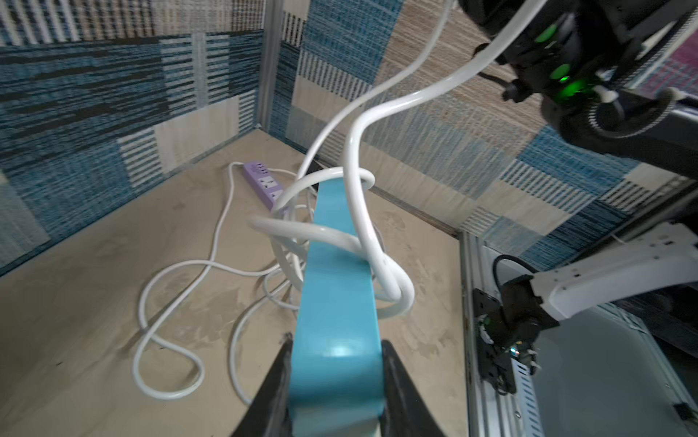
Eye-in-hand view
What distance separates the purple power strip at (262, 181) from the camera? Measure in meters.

0.569 meters

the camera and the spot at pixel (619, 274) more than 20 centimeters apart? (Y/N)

Y

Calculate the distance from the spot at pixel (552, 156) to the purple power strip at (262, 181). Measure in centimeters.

69.5 centimeters

